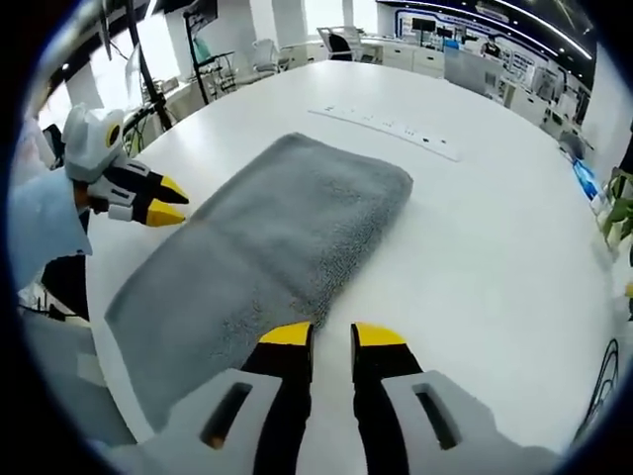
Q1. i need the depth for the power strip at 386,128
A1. 30.8 cm

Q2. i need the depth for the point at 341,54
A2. 170.1 cm

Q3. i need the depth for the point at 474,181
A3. 22.6 cm

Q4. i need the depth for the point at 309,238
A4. 16.6 cm

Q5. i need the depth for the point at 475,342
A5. 12.1 cm

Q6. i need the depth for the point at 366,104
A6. 37.7 cm

